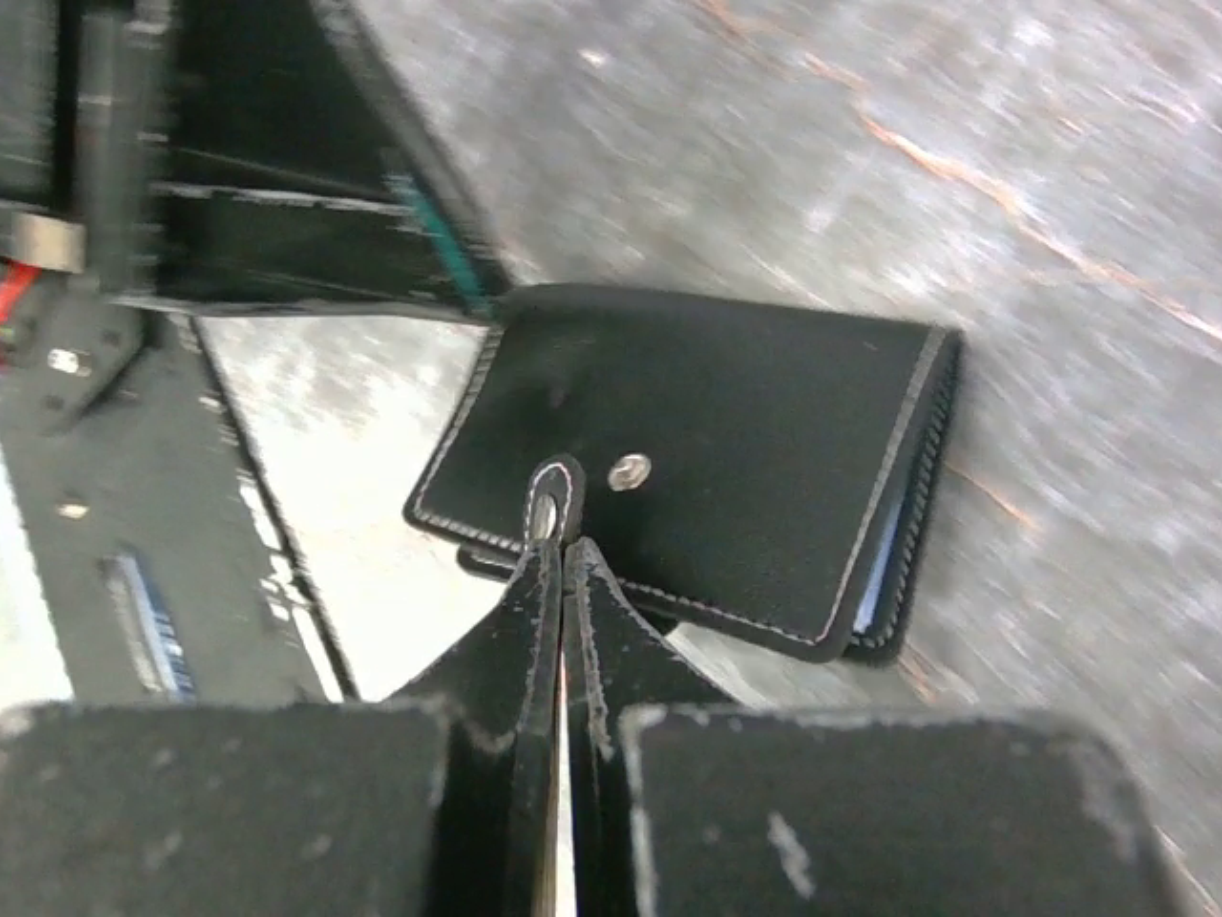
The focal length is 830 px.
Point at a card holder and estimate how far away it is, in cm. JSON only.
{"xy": [747, 419], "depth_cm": 16.3}
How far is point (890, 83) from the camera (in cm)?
18.6
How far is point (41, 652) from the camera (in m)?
0.31
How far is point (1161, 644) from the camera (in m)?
0.15
